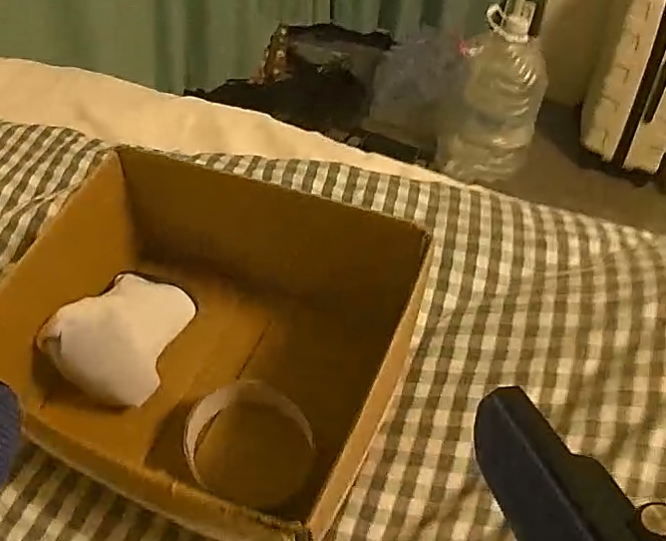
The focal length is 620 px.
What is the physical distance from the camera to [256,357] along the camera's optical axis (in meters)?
0.429

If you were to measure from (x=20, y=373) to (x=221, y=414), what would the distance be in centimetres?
14.8

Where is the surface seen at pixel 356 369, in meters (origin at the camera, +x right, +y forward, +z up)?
(0.017, 0.419, -0.069)

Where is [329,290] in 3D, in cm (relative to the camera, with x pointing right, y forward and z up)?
(-0.2, 43.6, -1.5)

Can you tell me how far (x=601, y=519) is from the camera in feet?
0.263

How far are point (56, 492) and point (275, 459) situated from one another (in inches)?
5.73

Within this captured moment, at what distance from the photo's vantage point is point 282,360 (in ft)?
1.404

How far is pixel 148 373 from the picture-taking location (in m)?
0.398

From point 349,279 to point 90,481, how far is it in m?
0.221

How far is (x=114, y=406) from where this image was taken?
16.00 inches

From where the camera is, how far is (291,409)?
1.295ft

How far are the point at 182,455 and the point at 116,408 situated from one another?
2.55 inches

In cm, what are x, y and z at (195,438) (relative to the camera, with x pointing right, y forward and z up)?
(-8.7, 38.0, -11.1)

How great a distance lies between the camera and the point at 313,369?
0.422 meters

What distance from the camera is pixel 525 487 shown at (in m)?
0.097

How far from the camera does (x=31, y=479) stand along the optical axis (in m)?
0.352
